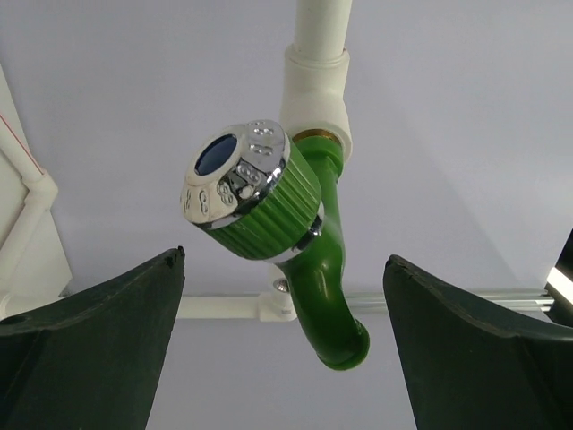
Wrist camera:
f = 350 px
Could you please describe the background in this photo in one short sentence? The background is a plain, pale grey surface with pipes running along it.
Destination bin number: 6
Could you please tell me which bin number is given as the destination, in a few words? Bin number 6
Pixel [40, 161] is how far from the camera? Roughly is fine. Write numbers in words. five hundred forty-one millimetres
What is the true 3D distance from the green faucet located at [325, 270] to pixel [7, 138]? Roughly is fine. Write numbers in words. five hundred thirty-four millimetres
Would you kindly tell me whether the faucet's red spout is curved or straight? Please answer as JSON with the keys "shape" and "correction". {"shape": "curved", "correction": "The spout is green, not red."}
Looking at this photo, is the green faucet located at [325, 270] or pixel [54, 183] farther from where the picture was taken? pixel [54, 183]
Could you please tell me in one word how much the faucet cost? Unknown
